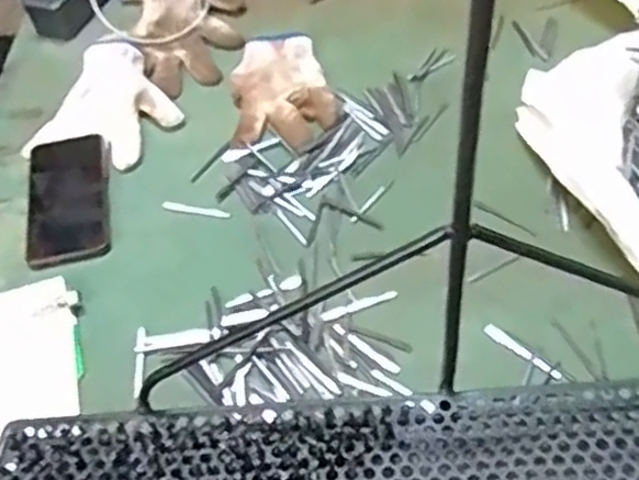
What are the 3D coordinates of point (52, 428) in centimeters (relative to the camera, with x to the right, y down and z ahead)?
(-18.2, 12.9, 51.0)

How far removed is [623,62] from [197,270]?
1.591 ft

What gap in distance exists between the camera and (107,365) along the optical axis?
626 millimetres

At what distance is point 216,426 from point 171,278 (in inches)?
8.49

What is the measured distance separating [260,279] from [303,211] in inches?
3.47

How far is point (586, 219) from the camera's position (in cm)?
66.7

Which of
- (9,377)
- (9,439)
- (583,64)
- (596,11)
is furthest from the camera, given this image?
(596,11)

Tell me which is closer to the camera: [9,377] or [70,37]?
[9,377]

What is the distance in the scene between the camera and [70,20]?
0.946 meters

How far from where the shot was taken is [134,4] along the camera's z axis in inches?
39.28

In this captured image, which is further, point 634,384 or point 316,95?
point 316,95

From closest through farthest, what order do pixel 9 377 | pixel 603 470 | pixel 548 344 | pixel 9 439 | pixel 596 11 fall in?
pixel 603 470 < pixel 9 439 < pixel 548 344 < pixel 9 377 < pixel 596 11

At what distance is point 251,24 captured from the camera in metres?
0.917

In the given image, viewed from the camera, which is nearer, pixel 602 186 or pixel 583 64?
pixel 602 186

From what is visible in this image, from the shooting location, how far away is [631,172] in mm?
644

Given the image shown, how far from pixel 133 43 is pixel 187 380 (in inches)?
18.27

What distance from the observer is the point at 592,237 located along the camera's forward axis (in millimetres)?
654

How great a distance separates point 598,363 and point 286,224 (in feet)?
0.994

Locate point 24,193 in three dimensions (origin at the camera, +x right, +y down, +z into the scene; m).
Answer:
(-0.301, -0.047, 0.771)

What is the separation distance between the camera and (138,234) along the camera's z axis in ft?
2.366

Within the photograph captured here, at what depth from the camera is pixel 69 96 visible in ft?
2.738

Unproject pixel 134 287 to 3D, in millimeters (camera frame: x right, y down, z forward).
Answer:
(-166, 43, 672)

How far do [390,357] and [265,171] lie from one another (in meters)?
0.251
